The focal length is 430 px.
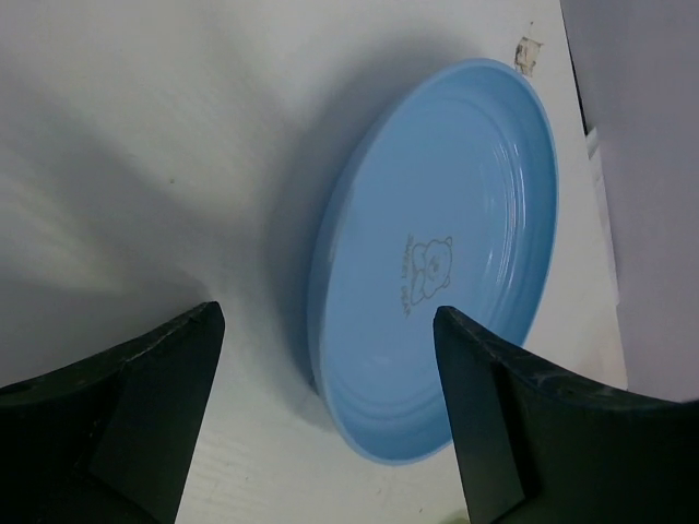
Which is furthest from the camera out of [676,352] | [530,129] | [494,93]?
[676,352]

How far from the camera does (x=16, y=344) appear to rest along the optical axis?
11.3 cm

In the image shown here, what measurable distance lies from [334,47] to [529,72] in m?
0.163

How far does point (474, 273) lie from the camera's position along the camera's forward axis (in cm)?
26.1

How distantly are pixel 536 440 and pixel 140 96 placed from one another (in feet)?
0.418

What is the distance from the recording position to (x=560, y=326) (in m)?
0.418

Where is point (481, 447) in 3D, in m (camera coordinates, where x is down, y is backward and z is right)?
(0.041, -0.097, 0.032)

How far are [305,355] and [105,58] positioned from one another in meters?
0.129

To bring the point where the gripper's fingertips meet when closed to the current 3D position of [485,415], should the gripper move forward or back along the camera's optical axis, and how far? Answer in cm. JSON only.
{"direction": "back", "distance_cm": 5.5}

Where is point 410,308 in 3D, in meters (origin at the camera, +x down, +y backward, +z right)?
(0.022, -0.227, 0.036)

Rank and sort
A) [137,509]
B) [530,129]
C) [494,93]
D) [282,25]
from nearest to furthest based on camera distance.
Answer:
[137,509]
[282,25]
[494,93]
[530,129]

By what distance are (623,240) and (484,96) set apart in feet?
1.300

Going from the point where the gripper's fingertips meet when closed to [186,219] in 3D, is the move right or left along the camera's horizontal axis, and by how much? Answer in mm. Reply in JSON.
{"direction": "left", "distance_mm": 44}

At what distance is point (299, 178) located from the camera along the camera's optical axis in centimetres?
16.4

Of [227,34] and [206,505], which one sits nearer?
[227,34]

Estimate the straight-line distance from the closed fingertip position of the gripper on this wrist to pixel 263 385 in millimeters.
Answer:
49

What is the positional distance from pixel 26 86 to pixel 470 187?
0.653 ft

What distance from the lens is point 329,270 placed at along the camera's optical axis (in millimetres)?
151

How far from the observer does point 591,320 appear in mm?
488

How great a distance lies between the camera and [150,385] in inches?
3.82

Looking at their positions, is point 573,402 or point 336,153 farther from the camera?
point 336,153

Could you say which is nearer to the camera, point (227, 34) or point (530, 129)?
point (227, 34)

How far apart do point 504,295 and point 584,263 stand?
0.641 ft

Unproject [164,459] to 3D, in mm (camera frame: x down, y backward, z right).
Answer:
(47, -104, -43)

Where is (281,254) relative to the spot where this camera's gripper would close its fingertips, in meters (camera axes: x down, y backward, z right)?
(-0.021, -0.017, -0.018)

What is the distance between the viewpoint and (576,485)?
6.1 cm

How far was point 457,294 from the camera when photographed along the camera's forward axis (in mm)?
254
